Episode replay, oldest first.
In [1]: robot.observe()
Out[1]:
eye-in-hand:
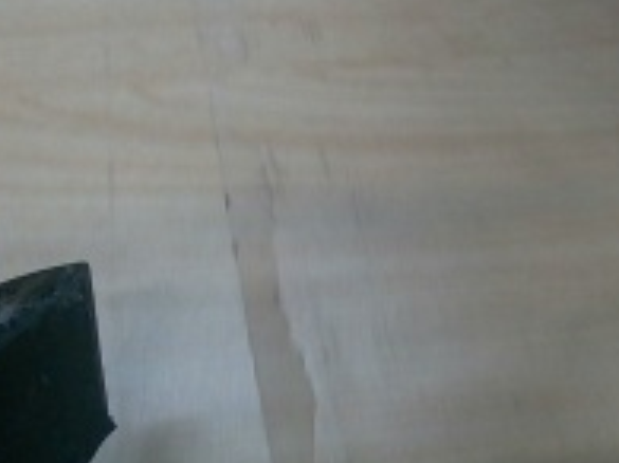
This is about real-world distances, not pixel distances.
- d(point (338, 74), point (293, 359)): 0.071 m.
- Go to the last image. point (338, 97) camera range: 0.162 m.
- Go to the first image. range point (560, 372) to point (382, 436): 0.037 m.
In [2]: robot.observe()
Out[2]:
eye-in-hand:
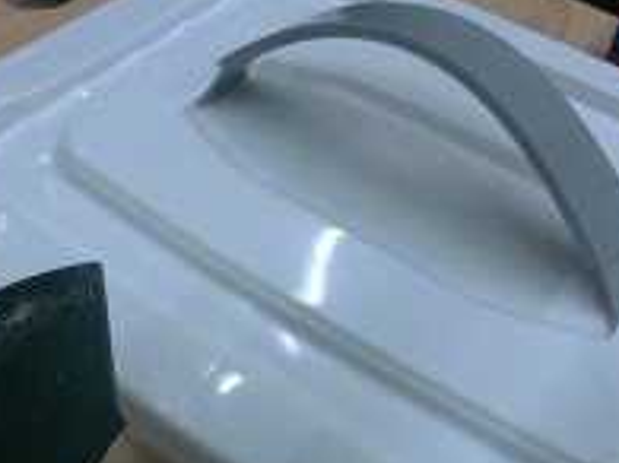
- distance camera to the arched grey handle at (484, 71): 0.152 m.
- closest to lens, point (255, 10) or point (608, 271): Point (608, 271).
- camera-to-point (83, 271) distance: 0.083 m.
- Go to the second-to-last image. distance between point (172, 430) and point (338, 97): 0.083 m.
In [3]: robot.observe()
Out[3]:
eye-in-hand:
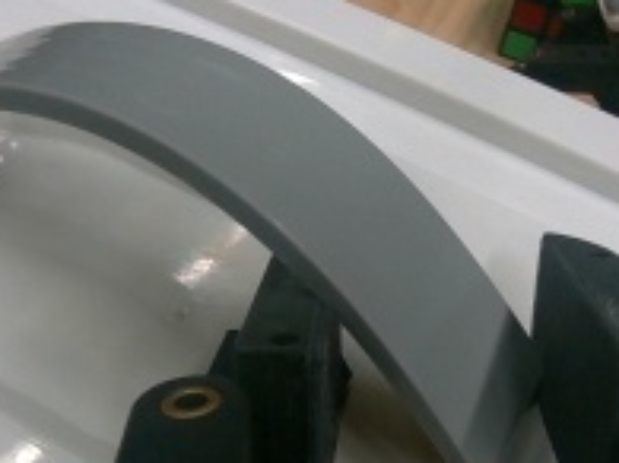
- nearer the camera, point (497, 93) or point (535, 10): Point (497, 93).
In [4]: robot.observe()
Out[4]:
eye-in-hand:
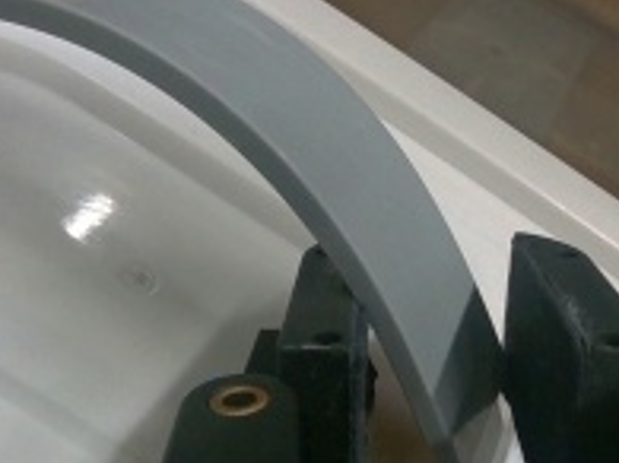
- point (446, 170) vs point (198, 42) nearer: Point (198, 42).
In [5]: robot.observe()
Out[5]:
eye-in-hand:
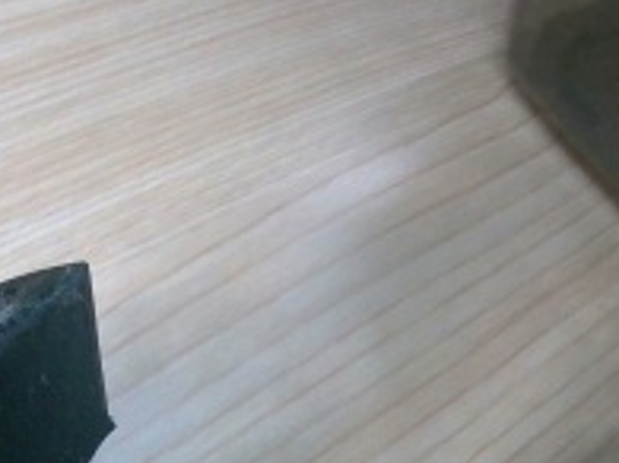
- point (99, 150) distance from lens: 0.158 m.
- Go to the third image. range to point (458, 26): 0.372 m.
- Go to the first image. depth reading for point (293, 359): 0.130 m.
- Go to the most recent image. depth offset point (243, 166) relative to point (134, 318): 0.022 m.
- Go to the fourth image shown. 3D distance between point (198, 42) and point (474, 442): 0.061 m.
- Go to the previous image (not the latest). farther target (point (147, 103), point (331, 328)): Point (147, 103).
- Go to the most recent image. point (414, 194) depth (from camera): 0.154 m.
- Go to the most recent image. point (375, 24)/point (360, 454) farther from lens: Point (375, 24).
